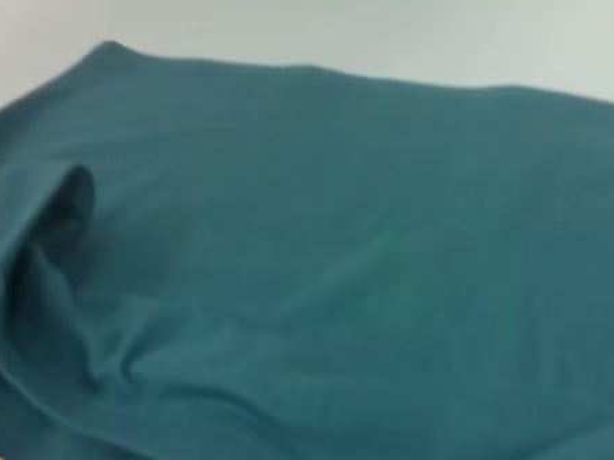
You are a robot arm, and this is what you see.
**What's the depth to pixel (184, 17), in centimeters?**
Along the camera's viewing axis, pixel (184, 17) is 69.7 centimeters out.

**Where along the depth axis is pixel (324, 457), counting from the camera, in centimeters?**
Pixel (324, 457) sits 28.8 centimeters from the camera.

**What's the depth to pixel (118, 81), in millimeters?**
The estimated depth of pixel (118, 81) from the camera is 604 millimeters.

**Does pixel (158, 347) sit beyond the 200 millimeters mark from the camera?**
yep

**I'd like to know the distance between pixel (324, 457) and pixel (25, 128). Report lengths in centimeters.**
Pixel (25, 128) lies at a distance from pixel (324, 457) of about 36.3 centimeters.

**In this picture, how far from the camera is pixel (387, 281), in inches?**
In this image, the depth of pixel (387, 281) is roughly 14.5 inches.

